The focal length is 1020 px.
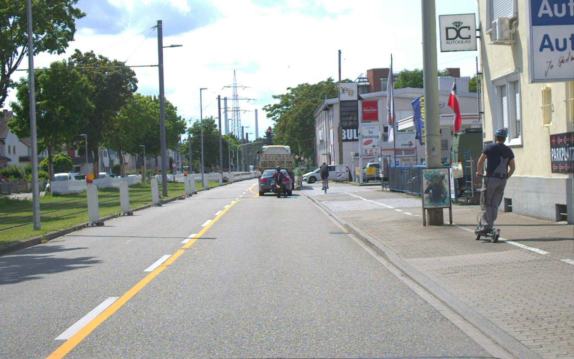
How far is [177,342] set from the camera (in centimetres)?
875

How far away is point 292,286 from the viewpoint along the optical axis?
12867mm

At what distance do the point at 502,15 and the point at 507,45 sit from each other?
2.47 meters

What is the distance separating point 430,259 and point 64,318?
7231 millimetres

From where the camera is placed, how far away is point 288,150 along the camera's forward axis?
75669 mm

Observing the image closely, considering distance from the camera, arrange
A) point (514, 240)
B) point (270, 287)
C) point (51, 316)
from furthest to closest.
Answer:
point (514, 240)
point (270, 287)
point (51, 316)

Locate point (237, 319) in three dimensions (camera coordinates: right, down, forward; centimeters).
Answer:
(-46, 138, 990)

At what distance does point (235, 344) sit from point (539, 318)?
9.95ft

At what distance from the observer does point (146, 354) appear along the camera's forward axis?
26.5ft

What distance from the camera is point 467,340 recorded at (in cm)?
870

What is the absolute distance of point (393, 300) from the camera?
11374 mm

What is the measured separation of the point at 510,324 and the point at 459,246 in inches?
317

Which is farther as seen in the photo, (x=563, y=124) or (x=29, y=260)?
(x=563, y=124)

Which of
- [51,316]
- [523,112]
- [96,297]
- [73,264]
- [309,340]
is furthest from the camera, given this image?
[523,112]

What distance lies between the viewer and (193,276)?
46.2 feet

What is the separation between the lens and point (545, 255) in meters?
15.0

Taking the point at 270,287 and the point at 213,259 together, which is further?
the point at 213,259

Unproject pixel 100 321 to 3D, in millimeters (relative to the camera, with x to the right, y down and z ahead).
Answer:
(-1842, 1441, 10239)

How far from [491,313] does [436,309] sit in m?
0.71

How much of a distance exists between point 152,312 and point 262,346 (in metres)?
2.46

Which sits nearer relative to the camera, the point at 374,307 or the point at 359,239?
the point at 374,307

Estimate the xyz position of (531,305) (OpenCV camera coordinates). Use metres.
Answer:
(2.54, 1.32, 10.53)

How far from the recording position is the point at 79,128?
71.6 metres
